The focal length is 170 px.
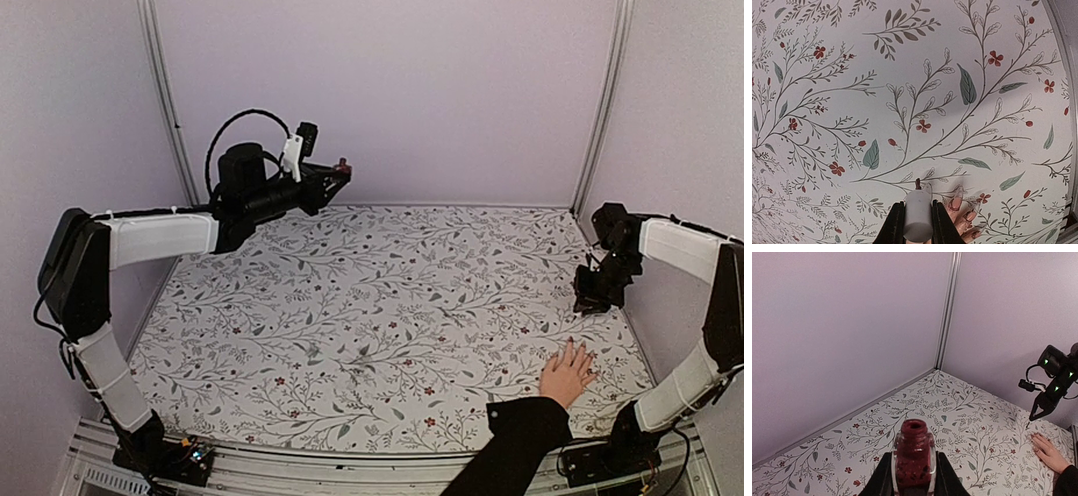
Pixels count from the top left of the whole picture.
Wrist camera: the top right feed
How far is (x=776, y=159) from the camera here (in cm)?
18.9

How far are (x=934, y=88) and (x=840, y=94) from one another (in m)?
0.088

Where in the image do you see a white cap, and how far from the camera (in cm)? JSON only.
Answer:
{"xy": [917, 214], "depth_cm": 7.4}

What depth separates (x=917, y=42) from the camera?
0.448 feet

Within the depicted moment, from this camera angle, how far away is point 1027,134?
0.470 feet

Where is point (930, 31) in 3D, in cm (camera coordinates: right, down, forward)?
(1.2, -7.6, 13.3)

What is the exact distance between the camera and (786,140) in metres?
0.177

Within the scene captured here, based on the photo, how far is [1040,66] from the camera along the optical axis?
0.127 m

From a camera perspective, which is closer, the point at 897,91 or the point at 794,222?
the point at 897,91

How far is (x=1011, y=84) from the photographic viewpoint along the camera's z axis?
0.135 meters

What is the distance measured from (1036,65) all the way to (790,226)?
445 millimetres

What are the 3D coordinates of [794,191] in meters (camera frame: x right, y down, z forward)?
(-0.178, 0.104, 0.197)

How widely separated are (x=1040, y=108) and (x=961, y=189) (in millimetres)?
110

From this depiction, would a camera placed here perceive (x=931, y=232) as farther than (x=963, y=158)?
No

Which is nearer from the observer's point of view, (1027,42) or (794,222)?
(1027,42)

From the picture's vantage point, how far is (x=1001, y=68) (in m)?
0.133

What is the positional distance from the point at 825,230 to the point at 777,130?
166mm

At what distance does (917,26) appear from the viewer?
0.133 m
